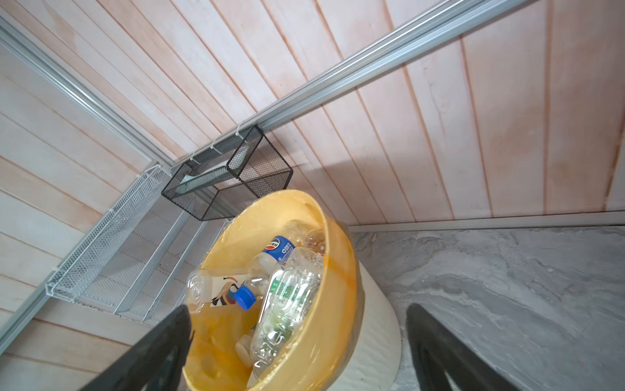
Give the lateral move that would center the gripper on the bin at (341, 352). Answer: 2.0in right
Along the gripper's forward direction, how far do the fingertips have left to the bin? Answer: 3.0in
